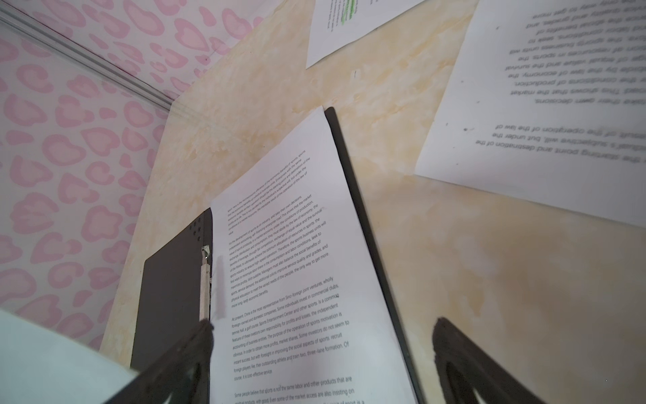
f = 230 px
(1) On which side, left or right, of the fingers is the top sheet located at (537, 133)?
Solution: From what I can see, right.
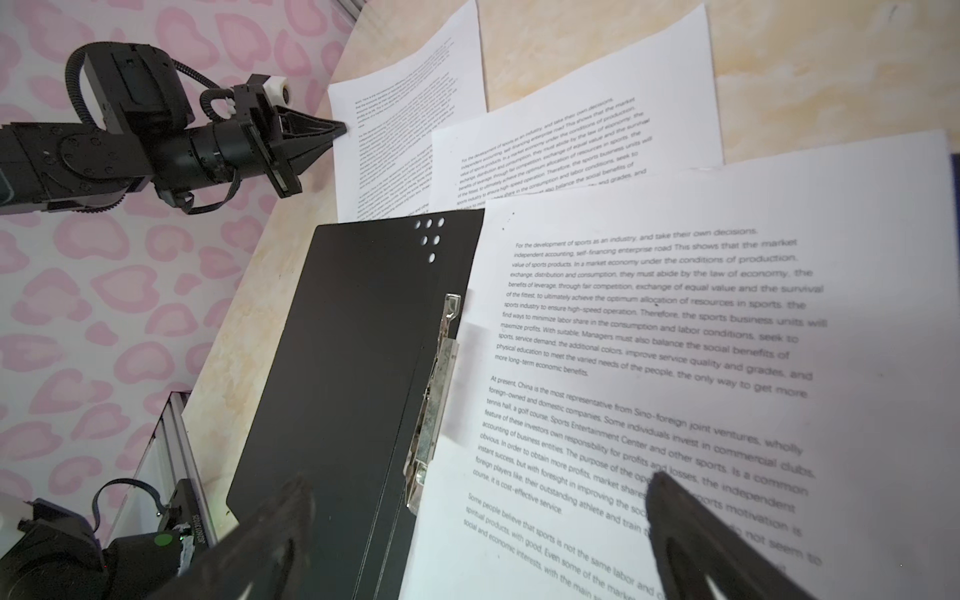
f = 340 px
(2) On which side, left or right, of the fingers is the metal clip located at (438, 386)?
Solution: From what I can see, left.
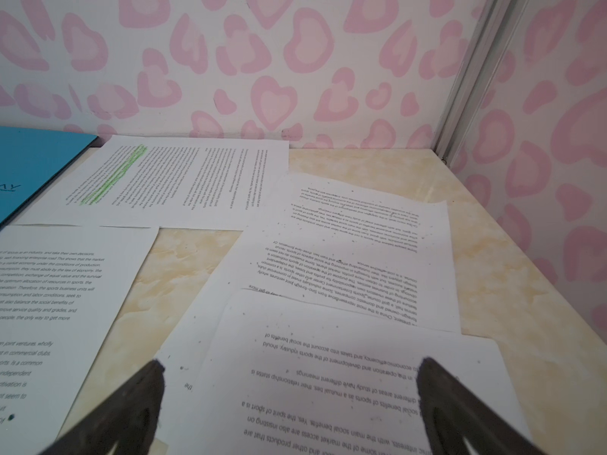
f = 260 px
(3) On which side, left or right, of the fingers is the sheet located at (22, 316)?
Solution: From what I can see, left.
